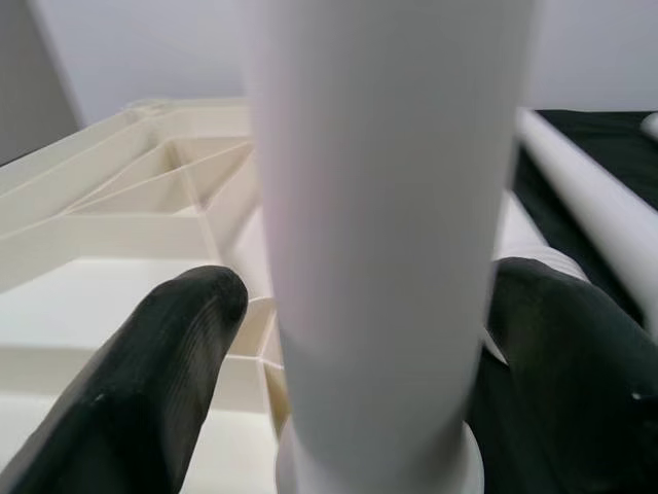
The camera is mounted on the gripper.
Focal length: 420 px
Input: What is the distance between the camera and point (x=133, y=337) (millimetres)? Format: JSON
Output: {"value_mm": 64}
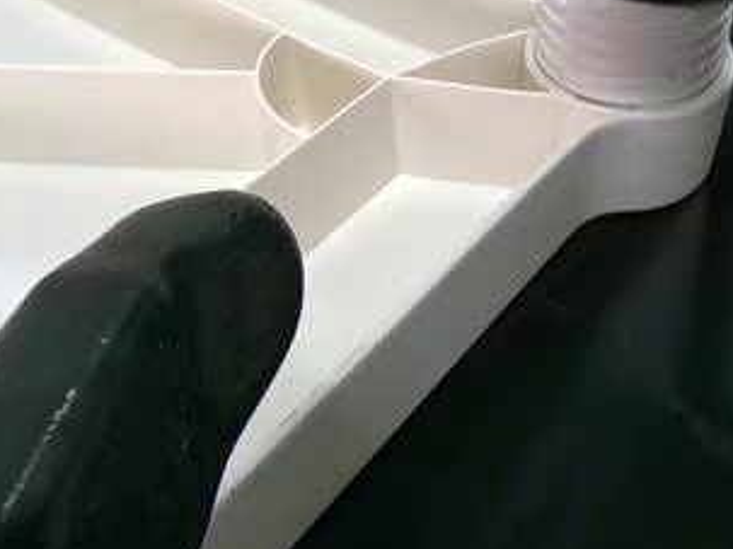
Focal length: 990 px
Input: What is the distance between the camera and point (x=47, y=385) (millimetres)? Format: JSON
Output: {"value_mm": 67}
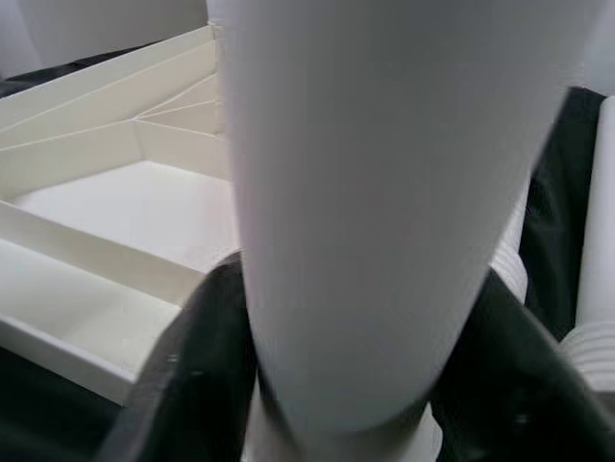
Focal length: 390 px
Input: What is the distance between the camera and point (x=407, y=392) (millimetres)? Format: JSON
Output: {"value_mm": 60}
